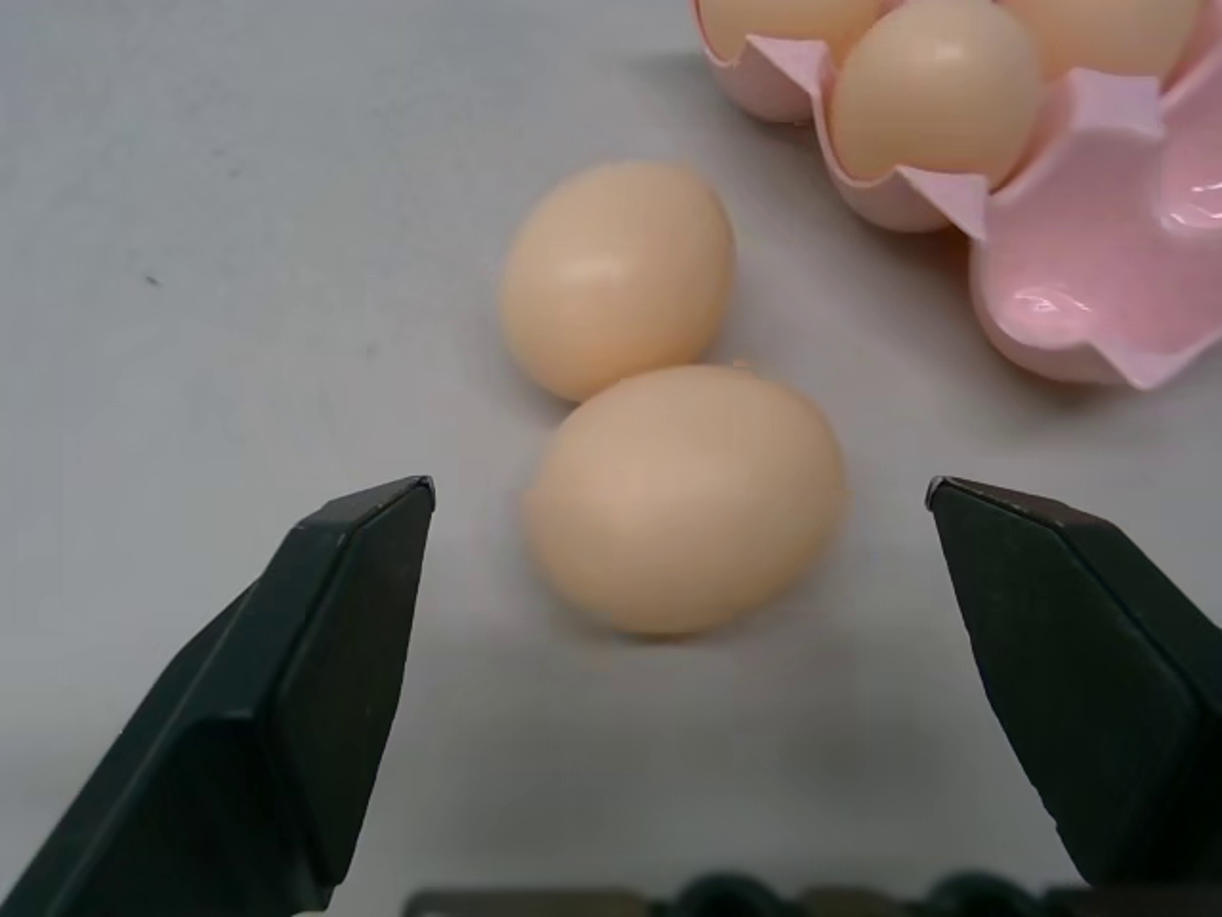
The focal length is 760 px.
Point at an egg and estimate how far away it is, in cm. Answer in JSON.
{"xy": [684, 497], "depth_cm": 9.6}
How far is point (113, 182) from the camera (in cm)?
16.4
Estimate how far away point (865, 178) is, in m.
0.14
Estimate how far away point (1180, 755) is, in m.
0.06
